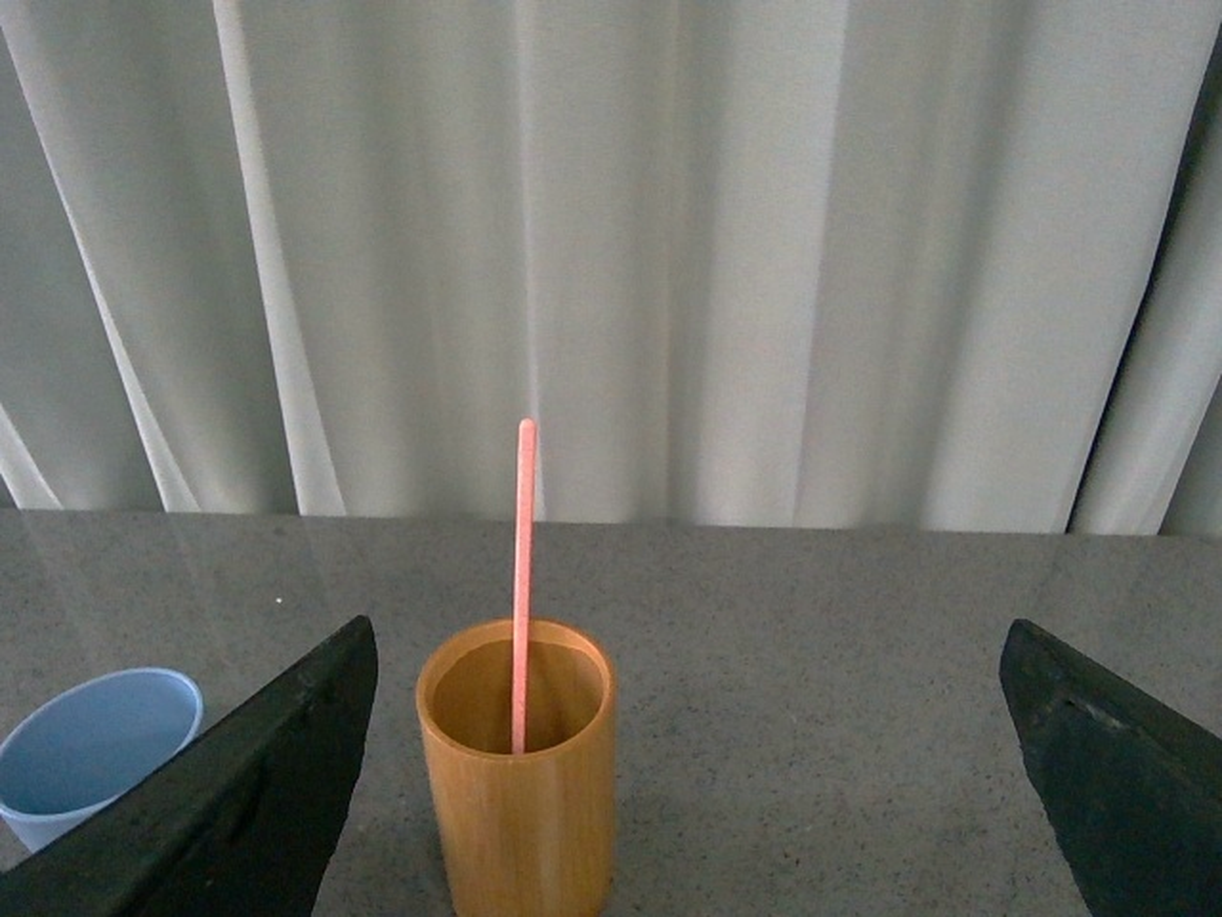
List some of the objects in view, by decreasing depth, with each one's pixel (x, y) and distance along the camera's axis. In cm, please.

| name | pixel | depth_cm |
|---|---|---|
| blue cup | [100, 738] | 35.3 |
| pink straw | [527, 428] | 33.5 |
| orange cup | [531, 833] | 30.0 |

